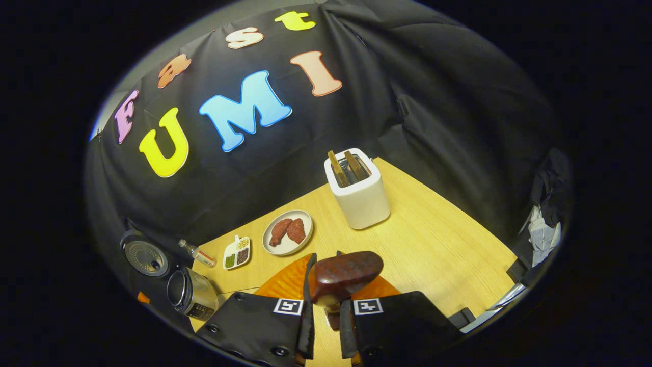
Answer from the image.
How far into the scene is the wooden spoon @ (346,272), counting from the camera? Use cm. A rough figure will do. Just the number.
7
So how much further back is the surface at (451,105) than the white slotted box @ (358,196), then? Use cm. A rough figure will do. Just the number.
12
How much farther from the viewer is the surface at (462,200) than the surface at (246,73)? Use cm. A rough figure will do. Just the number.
16
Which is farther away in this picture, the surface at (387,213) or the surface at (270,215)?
surface at (270,215)
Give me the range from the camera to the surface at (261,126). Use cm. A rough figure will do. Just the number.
64
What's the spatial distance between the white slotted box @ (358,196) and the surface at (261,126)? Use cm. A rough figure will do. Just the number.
56
